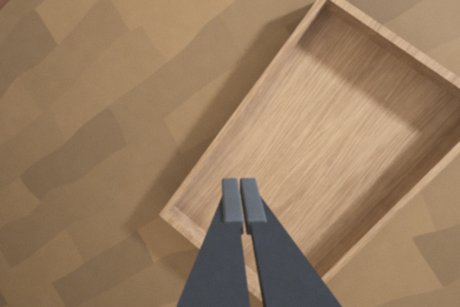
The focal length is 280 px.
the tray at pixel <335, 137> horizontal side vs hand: right
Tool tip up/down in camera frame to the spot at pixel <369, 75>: up
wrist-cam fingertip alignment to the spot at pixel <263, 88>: right 4.3 centimeters, up 0.0 centimeters
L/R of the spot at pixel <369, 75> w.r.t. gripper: right
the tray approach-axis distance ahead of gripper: 16.4 centimeters
